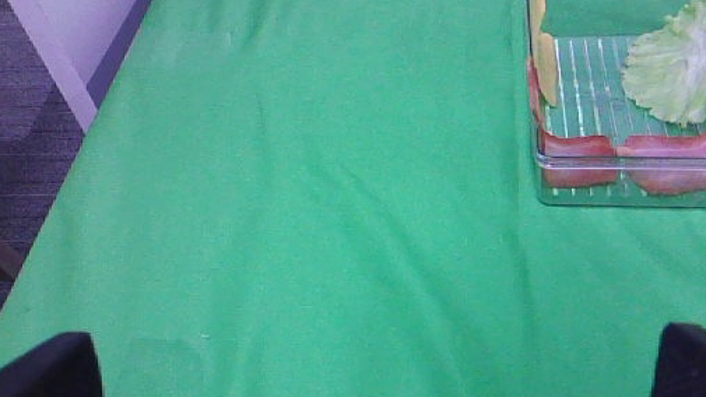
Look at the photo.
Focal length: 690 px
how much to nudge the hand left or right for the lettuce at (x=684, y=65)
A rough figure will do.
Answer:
Right: 22 cm.
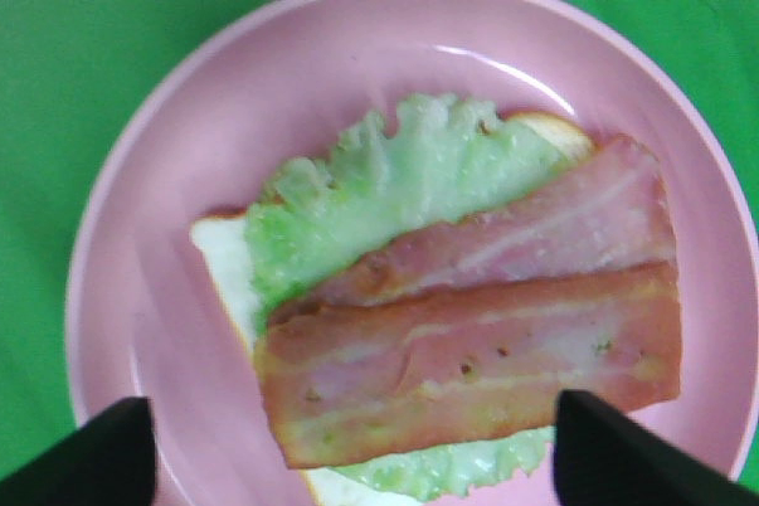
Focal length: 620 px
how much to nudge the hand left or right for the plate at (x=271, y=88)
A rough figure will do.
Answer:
Left: 2 cm.
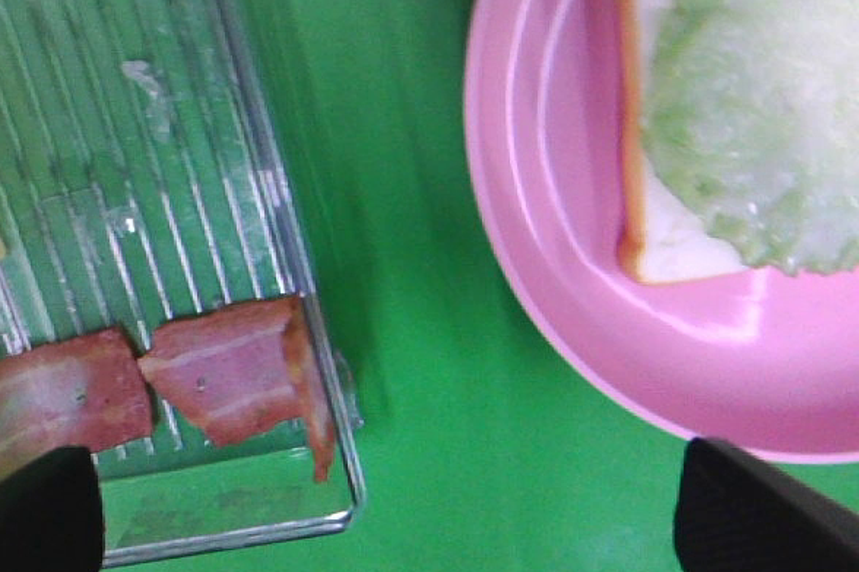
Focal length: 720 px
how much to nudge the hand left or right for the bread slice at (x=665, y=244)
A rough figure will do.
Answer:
Right: 8 cm.
